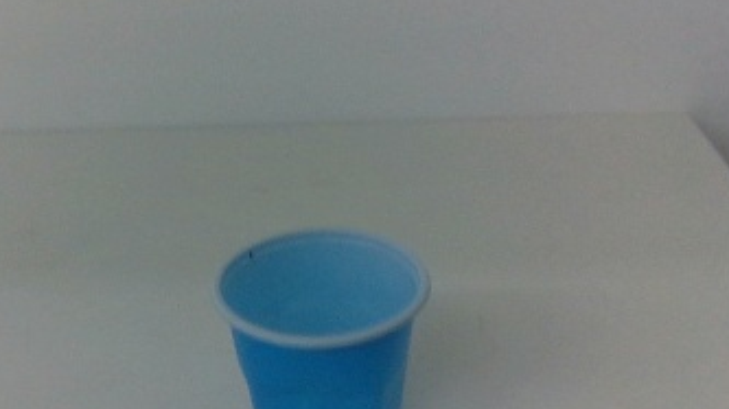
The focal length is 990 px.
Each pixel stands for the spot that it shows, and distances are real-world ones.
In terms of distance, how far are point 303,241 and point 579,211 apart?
23.5 cm

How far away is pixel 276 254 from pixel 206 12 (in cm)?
30.6

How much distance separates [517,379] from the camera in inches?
15.95

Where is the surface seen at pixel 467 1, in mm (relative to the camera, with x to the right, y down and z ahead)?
(61, -123, 620)

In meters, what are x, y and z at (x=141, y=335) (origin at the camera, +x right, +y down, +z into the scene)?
(-0.099, 0.058, 0.430)

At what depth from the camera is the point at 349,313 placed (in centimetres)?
35.5

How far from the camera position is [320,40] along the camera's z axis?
62.5 cm

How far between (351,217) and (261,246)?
19.0cm

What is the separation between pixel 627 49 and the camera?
639 mm

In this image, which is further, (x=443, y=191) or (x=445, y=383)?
(x=443, y=191)

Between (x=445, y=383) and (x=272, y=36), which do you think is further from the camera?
(x=272, y=36)

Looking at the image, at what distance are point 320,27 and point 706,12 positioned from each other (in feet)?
0.755

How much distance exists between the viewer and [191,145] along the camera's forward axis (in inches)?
24.82

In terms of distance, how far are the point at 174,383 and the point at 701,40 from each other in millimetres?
407

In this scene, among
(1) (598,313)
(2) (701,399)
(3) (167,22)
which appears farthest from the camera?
(3) (167,22)

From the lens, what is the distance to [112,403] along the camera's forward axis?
0.385 m

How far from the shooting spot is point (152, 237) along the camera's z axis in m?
0.516

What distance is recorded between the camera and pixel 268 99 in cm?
64.2

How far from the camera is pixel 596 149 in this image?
617mm

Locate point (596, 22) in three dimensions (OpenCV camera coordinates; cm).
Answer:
(13.9, -11.0, 63.0)

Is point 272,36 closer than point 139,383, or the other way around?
point 139,383

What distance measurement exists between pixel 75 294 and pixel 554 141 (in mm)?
314

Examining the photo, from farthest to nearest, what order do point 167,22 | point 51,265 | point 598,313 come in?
point 167,22, point 51,265, point 598,313
